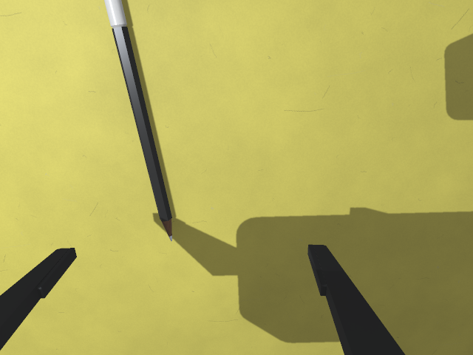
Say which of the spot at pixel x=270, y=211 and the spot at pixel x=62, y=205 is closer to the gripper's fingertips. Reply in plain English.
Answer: That would be the spot at pixel x=270, y=211.
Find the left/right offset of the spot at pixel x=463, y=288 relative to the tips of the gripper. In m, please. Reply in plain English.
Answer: I'd say 0.174 m to the right.
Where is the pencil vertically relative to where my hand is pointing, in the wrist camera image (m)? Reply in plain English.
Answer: A correction of 0.050 m up.
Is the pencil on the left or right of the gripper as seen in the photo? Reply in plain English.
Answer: Left, that's it.
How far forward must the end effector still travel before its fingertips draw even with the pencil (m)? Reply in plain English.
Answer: Close to 0.051 m.
